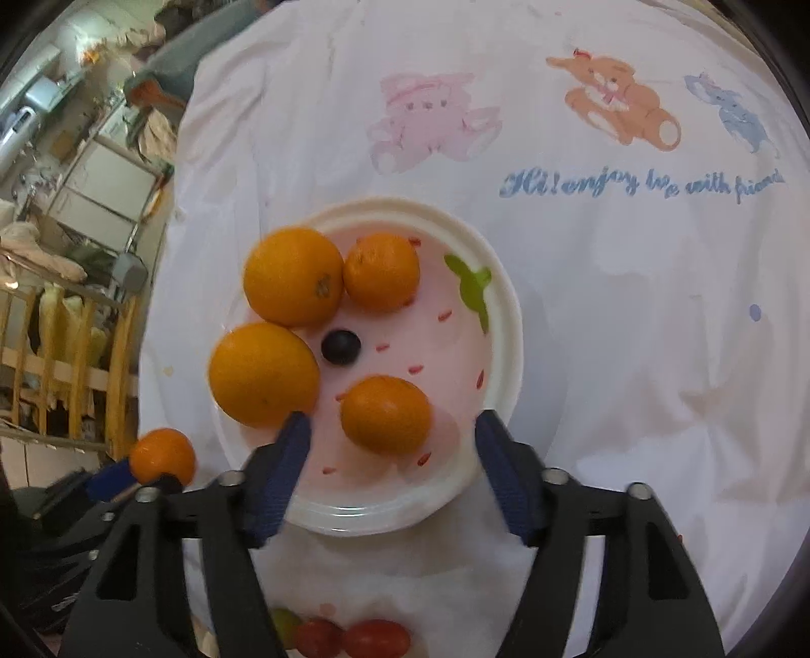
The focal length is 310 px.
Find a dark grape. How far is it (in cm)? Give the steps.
Position in the image: (340, 345)
Edges: (321, 347), (361, 347)
Apparent size = 361 − 321 = 40 px
True size ≈ 2.4 cm
Depth = focal length × true size / apparent size = 310 × 2.4 / 40 = 18.6 cm
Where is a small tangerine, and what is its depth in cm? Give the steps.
Position in the image: (386, 414)
Edges: (340, 406), (433, 425)
Apparent size = √((433 − 340)² + (425 − 406)²) = 95 px
True size ≈ 4.4 cm
Depth = focal length × true size / apparent size = 310 × 4.4 / 95 = 14.4 cm
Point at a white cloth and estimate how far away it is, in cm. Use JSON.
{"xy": [633, 304], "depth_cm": 12.1}
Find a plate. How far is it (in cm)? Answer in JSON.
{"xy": [507, 324], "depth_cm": 13.4}
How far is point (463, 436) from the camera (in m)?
0.135
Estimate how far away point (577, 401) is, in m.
0.123
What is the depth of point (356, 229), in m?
0.192
